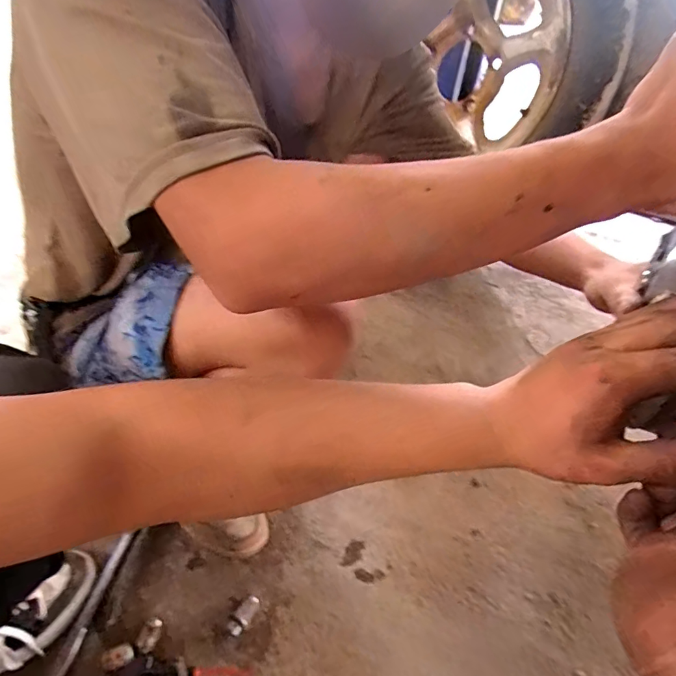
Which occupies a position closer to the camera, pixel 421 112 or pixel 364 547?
pixel 421 112

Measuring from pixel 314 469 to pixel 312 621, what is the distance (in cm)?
43.3

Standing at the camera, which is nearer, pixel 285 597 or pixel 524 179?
pixel 524 179

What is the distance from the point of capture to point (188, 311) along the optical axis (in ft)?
1.191

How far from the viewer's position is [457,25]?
830mm

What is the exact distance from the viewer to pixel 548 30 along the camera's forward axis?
0.696 meters

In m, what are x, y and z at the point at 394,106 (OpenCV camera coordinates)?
(0.062, -0.256, 0.487)

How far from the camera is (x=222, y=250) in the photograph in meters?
0.246

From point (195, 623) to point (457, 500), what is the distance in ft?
1.331

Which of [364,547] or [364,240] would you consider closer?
[364,240]

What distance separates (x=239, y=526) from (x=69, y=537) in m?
0.401

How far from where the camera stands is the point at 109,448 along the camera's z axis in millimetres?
222

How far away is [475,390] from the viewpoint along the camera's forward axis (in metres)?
0.280

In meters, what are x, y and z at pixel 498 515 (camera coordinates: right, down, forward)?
(0.246, 0.272, 0.675)

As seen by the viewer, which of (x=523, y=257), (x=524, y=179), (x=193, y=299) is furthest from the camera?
(x=523, y=257)

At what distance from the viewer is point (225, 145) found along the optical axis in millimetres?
252

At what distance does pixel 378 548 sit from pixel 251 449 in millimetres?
472

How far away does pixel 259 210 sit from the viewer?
0.768 feet

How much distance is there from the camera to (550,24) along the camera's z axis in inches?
27.21

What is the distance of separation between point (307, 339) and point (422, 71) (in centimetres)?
35.5

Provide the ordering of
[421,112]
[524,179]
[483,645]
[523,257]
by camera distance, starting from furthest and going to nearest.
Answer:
[483,645] > [421,112] > [523,257] > [524,179]

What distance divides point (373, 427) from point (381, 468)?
0.028 metres

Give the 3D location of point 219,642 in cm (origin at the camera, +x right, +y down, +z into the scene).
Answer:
(-15.2, 39.0, 56.4)
